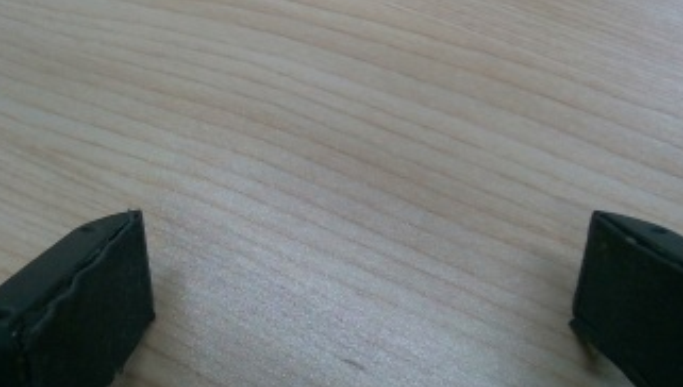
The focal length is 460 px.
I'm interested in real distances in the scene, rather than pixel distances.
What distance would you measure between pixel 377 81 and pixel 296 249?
5.3cm

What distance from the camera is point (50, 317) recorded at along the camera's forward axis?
0.055 metres

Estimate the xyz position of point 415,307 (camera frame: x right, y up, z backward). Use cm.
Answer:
(1.6, -2.4, -9.8)

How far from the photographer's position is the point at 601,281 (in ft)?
0.263

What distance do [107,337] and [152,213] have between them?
4.2 centimetres

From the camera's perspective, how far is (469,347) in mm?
95

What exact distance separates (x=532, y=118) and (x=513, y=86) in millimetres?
11

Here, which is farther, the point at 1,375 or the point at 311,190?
the point at 311,190

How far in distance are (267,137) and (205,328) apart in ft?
0.160

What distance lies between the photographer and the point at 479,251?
0.104 m

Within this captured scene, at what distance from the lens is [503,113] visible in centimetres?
12.3

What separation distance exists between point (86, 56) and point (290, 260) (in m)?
0.085

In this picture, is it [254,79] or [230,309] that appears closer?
[230,309]

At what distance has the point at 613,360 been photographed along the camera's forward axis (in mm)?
80

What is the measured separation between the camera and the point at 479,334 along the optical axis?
0.314ft

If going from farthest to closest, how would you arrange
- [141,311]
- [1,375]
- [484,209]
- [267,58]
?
[267,58] > [484,209] > [141,311] > [1,375]

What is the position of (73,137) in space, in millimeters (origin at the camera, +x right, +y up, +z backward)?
(-68, 14, -115)

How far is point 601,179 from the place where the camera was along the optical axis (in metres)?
0.114

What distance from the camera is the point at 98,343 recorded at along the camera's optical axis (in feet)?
0.217

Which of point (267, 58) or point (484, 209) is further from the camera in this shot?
point (267, 58)

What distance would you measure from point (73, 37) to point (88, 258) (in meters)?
0.095

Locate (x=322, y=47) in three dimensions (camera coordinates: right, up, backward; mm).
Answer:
(-5, 41, -131)

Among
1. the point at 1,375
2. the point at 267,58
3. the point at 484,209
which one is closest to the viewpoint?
the point at 1,375
